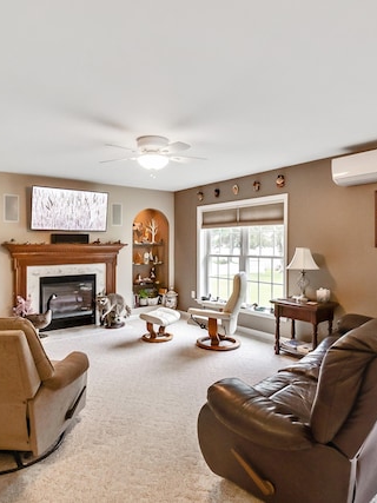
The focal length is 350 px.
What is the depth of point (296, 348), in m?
4.37
